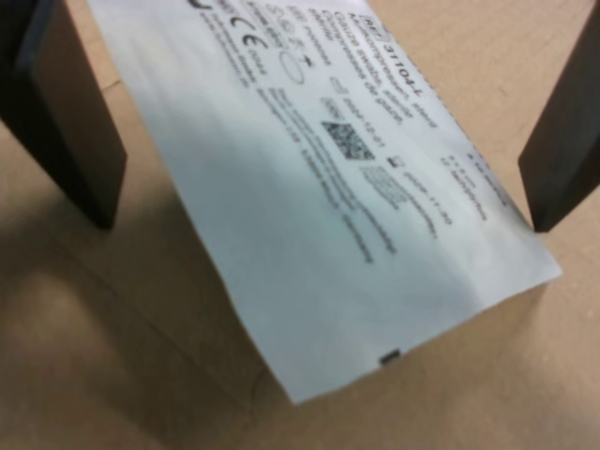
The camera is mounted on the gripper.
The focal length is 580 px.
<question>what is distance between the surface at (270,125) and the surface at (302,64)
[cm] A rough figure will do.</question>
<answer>About 2 cm</answer>
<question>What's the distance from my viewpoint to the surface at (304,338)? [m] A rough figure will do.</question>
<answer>About 0.07 m</answer>
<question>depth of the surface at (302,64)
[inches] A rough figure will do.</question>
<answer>About 4 in</answer>
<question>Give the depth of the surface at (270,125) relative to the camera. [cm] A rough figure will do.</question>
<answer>About 9 cm</answer>
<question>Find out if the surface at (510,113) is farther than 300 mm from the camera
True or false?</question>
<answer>False</answer>
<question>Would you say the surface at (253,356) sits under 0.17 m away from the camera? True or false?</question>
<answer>True</answer>
